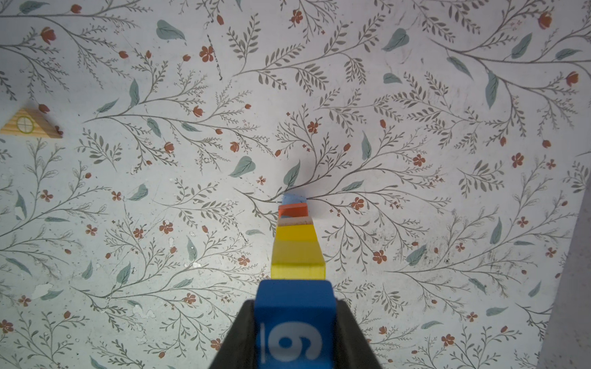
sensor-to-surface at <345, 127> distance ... 0.274 meters.
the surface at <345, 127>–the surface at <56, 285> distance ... 0.418 meters.
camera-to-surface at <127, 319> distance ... 0.304 meters.
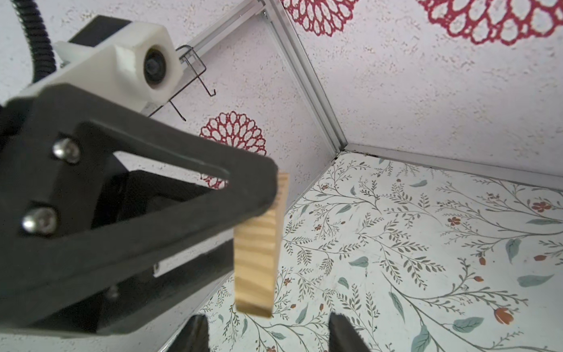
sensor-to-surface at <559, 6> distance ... 0.285 meters.
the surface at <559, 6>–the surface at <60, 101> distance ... 0.426 meters.
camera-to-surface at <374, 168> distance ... 0.566 meters.
